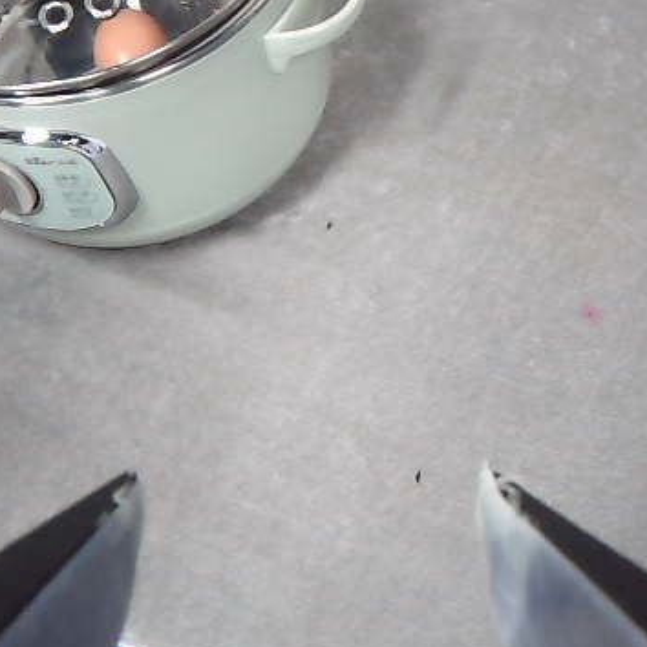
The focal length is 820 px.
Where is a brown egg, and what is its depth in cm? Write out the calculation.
Location: (125, 35)
Endpoints: (93, 49), (157, 22)
Apparent span = √((157 - 93)² + (49 - 22)²) = 69 px
Physical span ≈ 4.2 cm
Depth = focal length × physical span / apparent span = 820 × 4.2 / 69 = 49.9 cm
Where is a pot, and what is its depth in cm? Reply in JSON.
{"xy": [81, 11], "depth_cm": 51.2}
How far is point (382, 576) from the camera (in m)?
0.392
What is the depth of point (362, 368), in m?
0.443
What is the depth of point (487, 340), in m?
0.443
